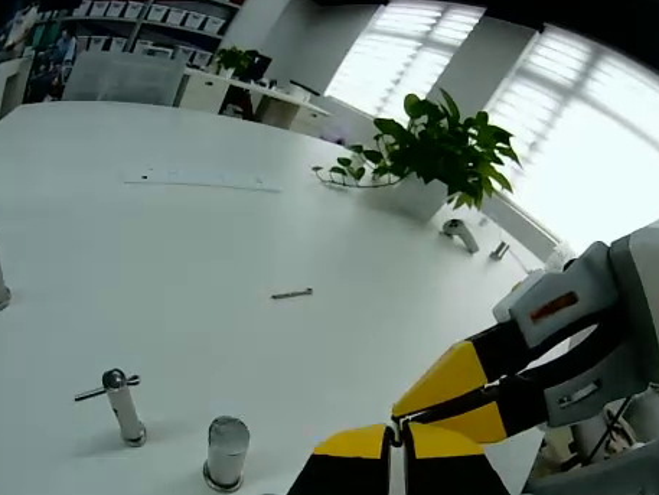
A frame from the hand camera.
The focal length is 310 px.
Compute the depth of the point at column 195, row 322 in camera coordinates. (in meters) The point at column 195, row 322 sits about 0.239 meters away.
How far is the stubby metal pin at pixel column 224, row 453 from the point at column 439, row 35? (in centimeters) The distance is about 368.5 centimeters.
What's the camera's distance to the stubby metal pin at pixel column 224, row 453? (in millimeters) I'd estimate 106 millimeters.
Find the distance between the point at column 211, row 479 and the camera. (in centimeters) Close to 13.2 centimeters.
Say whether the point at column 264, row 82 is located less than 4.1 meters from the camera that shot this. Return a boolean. true
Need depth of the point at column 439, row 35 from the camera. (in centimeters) Looks like 262.0 centimeters.
